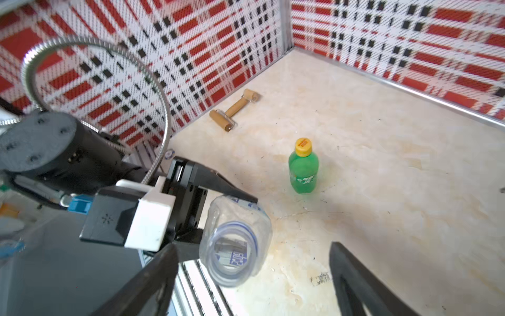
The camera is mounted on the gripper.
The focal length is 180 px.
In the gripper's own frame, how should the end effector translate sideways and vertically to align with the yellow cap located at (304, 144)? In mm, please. The in-plane displacement from the gripper axis to the yellow cap located at (304, 144) amounts to 88 millimetres right and 38 millimetres down.
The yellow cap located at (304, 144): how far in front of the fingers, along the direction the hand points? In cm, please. Ignoring sideways offset, the yellow cap located at (304, 144) is ahead of the fingertips along the gripper's pointing direction by 23.3 centimetres.
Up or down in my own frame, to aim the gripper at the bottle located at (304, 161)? To aim directly at the bottle located at (304, 161), the end effector must shift, in its own frame, down.
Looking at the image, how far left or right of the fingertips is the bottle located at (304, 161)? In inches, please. The horizontal offset in the image from the tool tip to the bottle located at (304, 161) is 3.7 inches right.
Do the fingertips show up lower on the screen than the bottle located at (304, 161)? Yes.
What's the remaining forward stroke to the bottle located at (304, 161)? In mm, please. The axial distance from the jaws to the bottle located at (304, 161) is 238 millimetres.
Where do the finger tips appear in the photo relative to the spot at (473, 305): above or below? In the photo, the finger tips are above the spot at (473, 305).
